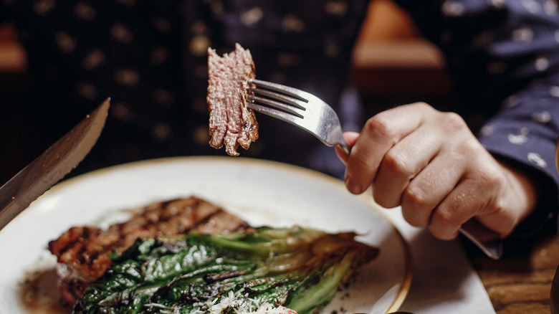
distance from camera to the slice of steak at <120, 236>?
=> 361mm
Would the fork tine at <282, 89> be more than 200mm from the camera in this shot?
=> yes
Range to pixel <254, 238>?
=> 365mm
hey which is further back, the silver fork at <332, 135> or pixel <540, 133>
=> pixel <540, 133>
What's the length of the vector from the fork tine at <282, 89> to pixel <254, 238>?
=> 116mm
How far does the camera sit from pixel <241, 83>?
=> 317mm
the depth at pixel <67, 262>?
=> 331mm
